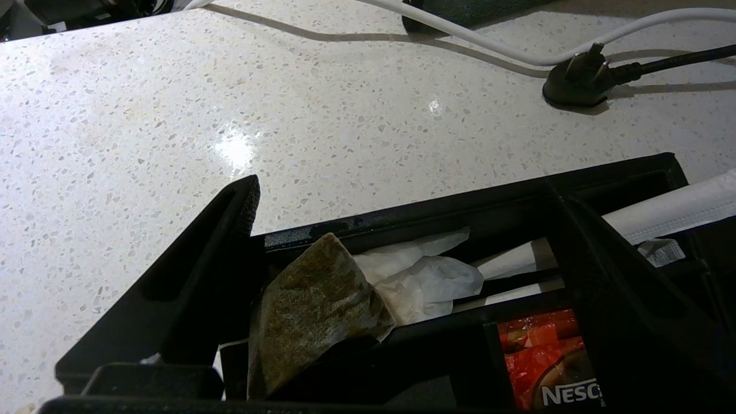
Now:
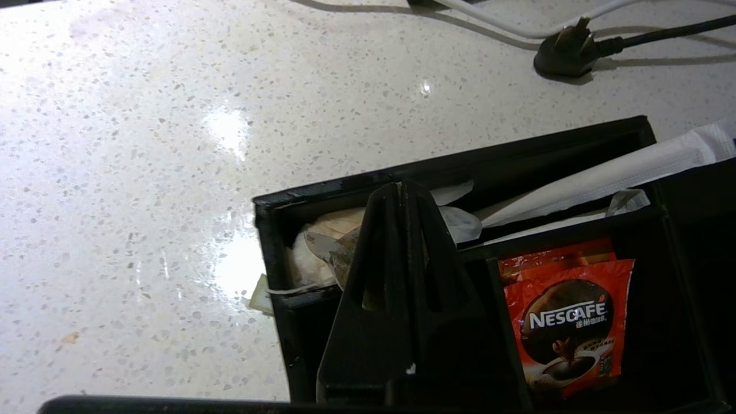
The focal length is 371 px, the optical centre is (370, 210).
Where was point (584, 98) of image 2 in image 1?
[600, 129]
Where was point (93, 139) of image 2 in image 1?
[67, 182]
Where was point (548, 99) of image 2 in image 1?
[559, 131]
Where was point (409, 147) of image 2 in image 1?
[406, 187]
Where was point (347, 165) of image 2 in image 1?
[338, 209]
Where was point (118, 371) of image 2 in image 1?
out of view
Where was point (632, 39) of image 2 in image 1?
[652, 65]
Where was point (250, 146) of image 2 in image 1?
hidden
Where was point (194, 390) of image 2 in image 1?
out of view
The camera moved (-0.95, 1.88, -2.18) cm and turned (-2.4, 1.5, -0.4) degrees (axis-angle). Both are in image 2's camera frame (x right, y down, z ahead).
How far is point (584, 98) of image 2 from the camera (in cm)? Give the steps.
Match in image 1: (600, 129)
Lens distortion: small
Without the rotation = (600, 129) rotated by (2.4, -1.5, 0.4) degrees = (590, 116)
Shift in y = 116 − 98 = 18 px
Pixels from centre = 116 − 210 = -94 px
Depth = (focal length × move down − pixels from centre × move ahead) ÷ shift = (371 × 1.88 − (-94) × (-2.18)) ÷ 18 = (697.48 − 204.92) ÷ 18 = 492.56 ÷ 18 = 27.4 cm
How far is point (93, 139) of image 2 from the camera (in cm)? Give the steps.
Match in image 1: (67, 182)
Lens distortion: small
Without the rotation = (67, 182) rotated by (2.4, -1.5, 0.4) degrees = (49, 163)
Shift in x = 49 − 93 = -44 px
Pixels from centre = 49 − 370 = -321 px
Depth = (focal length × move right − pixels from centre × move ahead) ÷ shift = (371 × (-0.95) − (-321) × (-2.18)) ÷ (-44) = (-352.45 − 699.78) ÷ (-44) = -1052.23 ÷ (-44) = 23.9 cm
